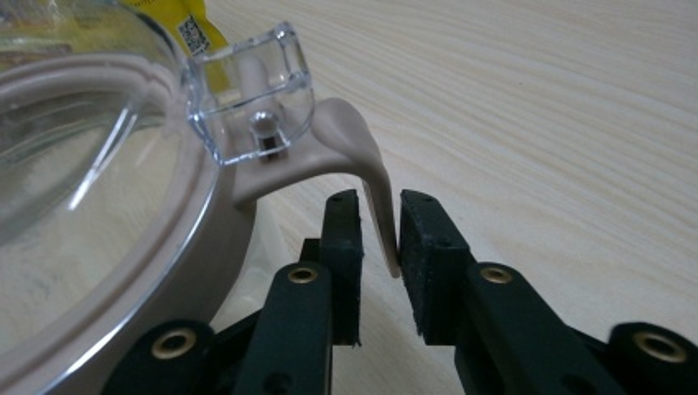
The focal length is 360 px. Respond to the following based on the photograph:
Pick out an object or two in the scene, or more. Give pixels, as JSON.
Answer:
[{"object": "clear clasp", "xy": [251, 91]}, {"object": "beige-rimmed lid", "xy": [83, 206]}]

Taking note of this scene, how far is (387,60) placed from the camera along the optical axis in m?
0.228

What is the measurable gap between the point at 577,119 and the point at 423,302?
15.9 cm

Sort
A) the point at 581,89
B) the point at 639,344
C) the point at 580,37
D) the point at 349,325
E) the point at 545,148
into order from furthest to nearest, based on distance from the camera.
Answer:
the point at 580,37 → the point at 581,89 → the point at 545,148 → the point at 349,325 → the point at 639,344

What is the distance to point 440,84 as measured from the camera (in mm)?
209

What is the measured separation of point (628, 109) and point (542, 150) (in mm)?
57

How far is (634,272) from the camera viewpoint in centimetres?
13.5

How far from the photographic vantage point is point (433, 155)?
178 millimetres

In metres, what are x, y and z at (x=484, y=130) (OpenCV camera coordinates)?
(0.071, -0.034, 0.185)

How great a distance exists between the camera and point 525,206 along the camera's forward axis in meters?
0.156

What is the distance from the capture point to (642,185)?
6.18 inches

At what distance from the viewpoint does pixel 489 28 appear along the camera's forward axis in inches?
9.41

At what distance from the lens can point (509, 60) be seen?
8.57 inches

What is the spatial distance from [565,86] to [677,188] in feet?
0.251

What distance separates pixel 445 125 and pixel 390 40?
3.48 inches

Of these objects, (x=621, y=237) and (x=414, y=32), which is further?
(x=414, y=32)

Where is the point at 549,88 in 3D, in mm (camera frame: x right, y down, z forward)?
(113, -61, 199)

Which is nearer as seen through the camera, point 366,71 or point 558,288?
point 558,288
